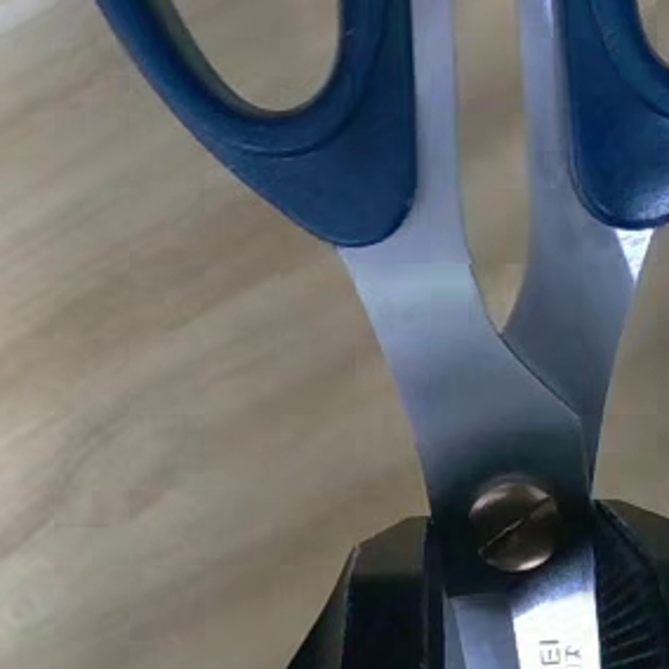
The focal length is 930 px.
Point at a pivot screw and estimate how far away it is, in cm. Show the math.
Position in the image: (514, 526)
Endpoints: (467, 524), (566, 524)
Apparent size = 566 - 467 = 99 px
Physical size ≈ 1.0 cm
Distance = focal length * physical size / apparent size = 930 * 1.0 / 99 = 9.4 cm
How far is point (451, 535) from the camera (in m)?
0.10
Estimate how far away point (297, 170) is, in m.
0.08
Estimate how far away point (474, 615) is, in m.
0.10
